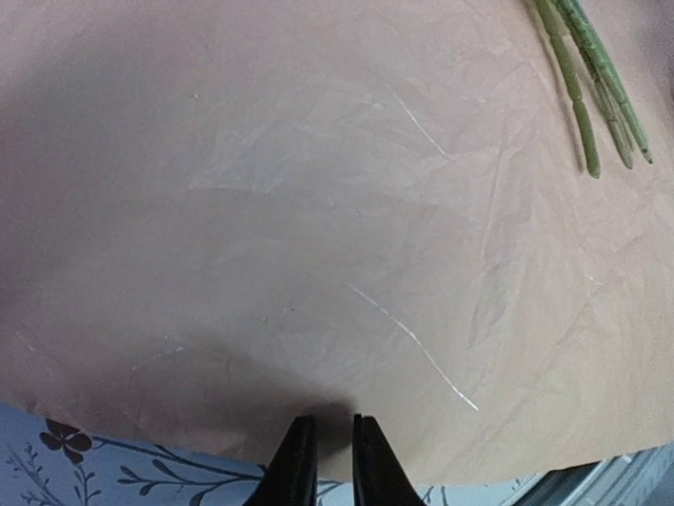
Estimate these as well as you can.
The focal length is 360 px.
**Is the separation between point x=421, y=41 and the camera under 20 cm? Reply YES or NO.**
YES

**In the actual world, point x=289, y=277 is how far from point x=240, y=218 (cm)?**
~2.1 cm

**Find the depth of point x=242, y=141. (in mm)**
~97 mm

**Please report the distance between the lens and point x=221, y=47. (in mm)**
~95 mm

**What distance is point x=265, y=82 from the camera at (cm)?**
~9.9 cm

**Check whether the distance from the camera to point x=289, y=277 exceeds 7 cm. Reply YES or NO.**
YES

